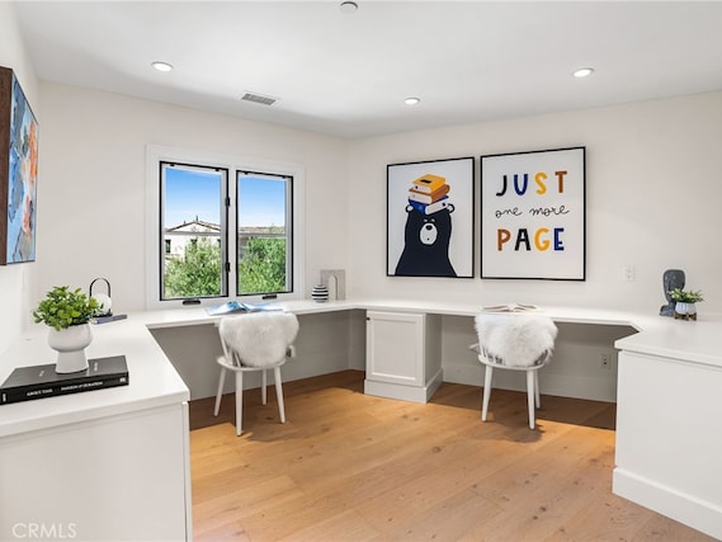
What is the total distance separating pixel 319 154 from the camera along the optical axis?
4292mm

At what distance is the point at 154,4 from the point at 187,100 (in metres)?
1.33

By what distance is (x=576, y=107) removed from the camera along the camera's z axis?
136 inches

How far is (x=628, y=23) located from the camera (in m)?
2.19

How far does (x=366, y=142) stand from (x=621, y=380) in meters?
3.17

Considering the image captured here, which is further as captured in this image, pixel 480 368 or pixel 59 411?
pixel 480 368

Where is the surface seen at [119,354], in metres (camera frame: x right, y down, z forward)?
(-1.04, 0.36, 1.86)

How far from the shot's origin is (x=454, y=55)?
8.37 ft

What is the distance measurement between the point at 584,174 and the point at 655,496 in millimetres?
2375

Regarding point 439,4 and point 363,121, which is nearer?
point 439,4

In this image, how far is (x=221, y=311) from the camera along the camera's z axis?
329cm

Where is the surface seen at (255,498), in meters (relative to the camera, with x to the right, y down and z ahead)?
(-0.53, 1.15, 2.18)

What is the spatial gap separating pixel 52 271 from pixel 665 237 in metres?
4.47

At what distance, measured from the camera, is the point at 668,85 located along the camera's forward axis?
118 inches

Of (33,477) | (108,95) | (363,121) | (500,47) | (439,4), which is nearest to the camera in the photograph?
(33,477)

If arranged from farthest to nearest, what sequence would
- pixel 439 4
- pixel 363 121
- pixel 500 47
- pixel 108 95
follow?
pixel 363 121
pixel 108 95
pixel 500 47
pixel 439 4

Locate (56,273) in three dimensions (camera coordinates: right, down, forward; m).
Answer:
(-2.11, 0.02, 3.00)

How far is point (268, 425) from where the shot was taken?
307 cm

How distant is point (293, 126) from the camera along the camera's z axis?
13.2 ft

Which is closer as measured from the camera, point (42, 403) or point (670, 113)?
point (42, 403)

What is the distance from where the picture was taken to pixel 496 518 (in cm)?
200

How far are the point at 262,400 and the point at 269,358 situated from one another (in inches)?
31.3

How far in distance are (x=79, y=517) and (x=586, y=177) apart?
3.78 metres
